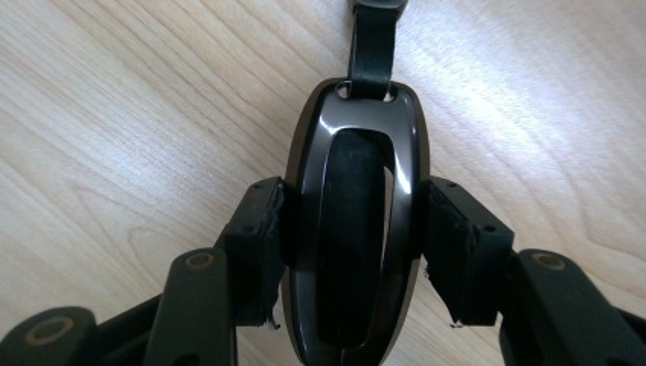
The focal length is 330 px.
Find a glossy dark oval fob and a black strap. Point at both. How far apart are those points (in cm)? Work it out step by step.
Glossy dark oval fob: pixel (354, 229), depth ≈ 9.1 cm
Black strap: pixel (372, 46), depth ≈ 8.4 cm
Difference in the image plane ≈ 4.8 cm
Depth difference = 9.1 - 8.4 = 0.7 cm
Total distance = √(difference in the image plane² + depth difference²) = √(4.8² + 0.7²) = 4.9 cm
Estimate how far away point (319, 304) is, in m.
0.095
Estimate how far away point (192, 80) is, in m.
0.128
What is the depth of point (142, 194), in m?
0.139
